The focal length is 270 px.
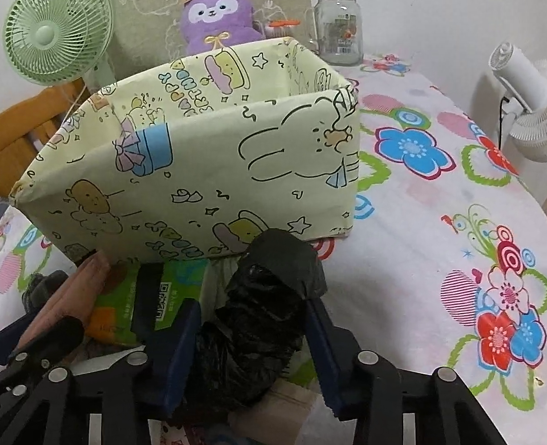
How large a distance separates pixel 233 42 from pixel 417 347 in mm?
475

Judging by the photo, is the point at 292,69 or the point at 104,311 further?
the point at 292,69

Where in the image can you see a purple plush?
[216, 18]

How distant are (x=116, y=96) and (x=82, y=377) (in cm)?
24.6

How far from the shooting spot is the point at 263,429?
97 mm

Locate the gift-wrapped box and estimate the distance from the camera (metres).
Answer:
[210, 171], 0.120 metres

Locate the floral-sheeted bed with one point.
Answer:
(455, 207)

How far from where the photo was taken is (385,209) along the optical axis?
18.9 centimetres

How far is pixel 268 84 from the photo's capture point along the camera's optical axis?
0.750 ft

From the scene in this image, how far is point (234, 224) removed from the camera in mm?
147

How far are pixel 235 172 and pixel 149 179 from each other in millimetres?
40

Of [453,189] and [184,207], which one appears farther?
[453,189]

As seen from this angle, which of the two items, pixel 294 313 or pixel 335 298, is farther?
pixel 335 298

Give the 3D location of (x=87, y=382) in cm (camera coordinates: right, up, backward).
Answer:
(-5.4, -4.7, -5.7)

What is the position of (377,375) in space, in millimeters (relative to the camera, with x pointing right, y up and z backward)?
(31, -43, -66)

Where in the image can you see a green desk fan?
(58, 29)

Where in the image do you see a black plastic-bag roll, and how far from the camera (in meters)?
(254, 332), 0.105 meters

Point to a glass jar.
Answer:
(336,29)

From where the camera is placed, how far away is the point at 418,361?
4.65 inches

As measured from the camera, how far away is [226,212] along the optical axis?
0.140 meters

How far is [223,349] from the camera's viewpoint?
103 mm

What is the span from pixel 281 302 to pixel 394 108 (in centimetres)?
28.8

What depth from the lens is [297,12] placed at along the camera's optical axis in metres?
0.444
